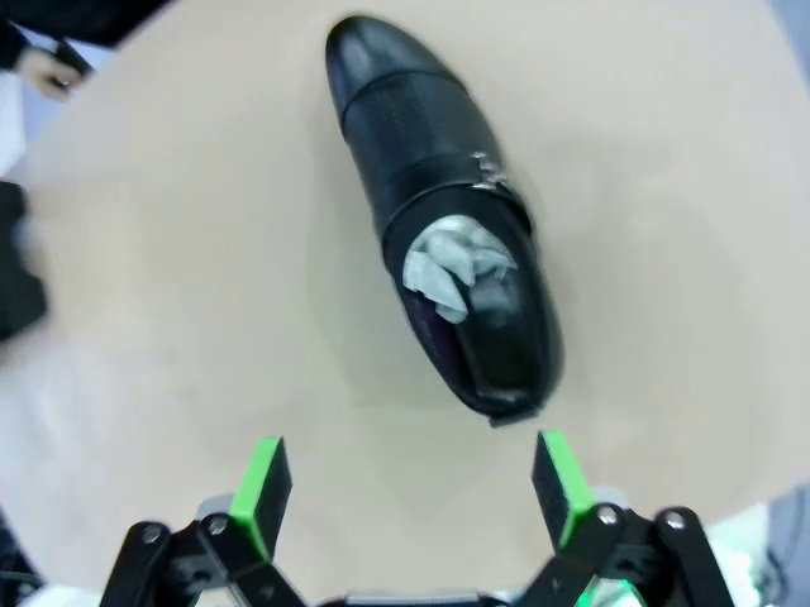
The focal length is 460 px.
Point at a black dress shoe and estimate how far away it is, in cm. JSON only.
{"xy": [423, 144], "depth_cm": 23.0}
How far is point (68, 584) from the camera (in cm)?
52.6
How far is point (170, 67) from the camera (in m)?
0.326
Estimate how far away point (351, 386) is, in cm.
33.7
